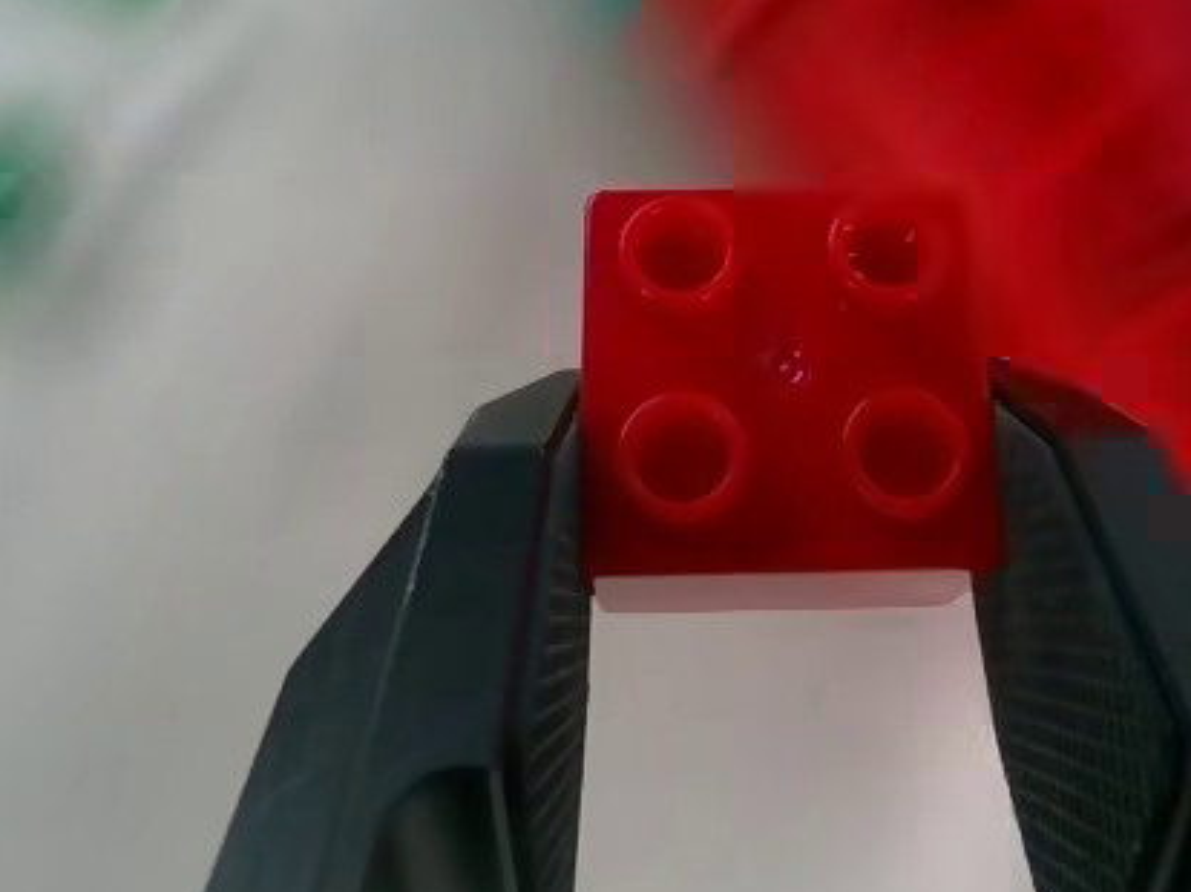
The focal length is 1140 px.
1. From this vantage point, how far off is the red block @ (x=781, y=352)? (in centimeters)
8.8
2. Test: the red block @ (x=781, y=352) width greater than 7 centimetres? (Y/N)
N
